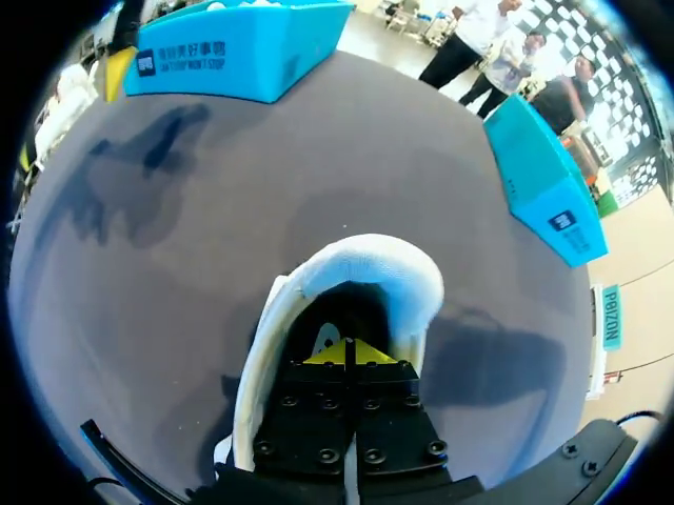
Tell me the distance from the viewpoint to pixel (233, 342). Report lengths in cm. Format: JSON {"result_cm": 14.1}
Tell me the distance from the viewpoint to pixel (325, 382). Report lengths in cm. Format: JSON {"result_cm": 6.8}
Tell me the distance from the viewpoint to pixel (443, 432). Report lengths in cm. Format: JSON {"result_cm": 16.2}
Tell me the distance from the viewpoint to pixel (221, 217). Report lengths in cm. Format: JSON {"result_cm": 16.6}
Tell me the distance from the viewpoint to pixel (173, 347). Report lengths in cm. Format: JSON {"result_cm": 12.1}
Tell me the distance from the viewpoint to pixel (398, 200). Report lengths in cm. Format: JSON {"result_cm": 23.0}
